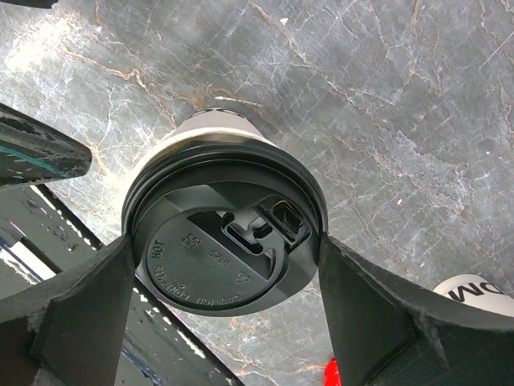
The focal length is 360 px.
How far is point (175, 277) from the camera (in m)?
0.156
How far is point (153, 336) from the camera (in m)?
0.354
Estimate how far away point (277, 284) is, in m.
0.160
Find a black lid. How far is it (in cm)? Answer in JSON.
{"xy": [224, 216], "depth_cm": 14.2}
